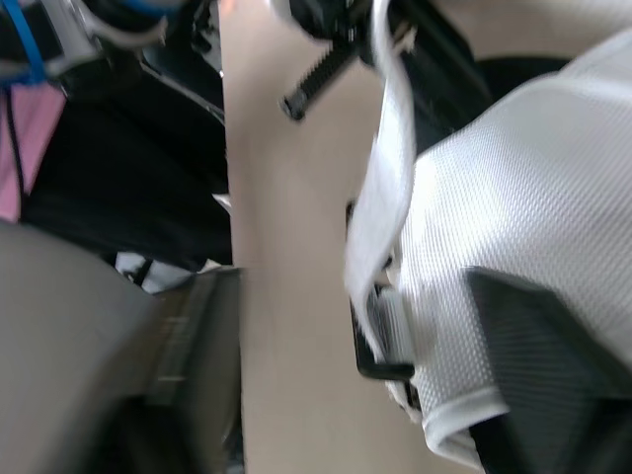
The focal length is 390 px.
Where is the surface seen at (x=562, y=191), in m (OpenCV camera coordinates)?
(0.059, -0.012, 0.091)

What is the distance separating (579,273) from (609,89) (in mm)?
51

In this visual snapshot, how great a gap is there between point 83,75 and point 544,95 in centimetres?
29.5

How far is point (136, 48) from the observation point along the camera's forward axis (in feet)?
0.884

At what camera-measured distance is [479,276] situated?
0.096 m

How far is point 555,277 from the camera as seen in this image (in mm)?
87

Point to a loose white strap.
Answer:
[379, 197]

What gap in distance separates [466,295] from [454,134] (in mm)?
68

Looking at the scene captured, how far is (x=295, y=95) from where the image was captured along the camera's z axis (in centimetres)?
17.3

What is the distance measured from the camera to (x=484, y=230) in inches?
4.12

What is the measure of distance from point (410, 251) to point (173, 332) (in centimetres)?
8.1

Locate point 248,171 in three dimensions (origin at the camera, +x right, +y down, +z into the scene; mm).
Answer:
(-46, -47, 264)

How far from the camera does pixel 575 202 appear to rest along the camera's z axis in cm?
8.9

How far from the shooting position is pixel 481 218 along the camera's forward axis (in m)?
0.107

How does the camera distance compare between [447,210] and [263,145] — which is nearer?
[447,210]

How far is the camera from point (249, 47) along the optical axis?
1.033ft

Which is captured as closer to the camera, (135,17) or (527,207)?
(527,207)
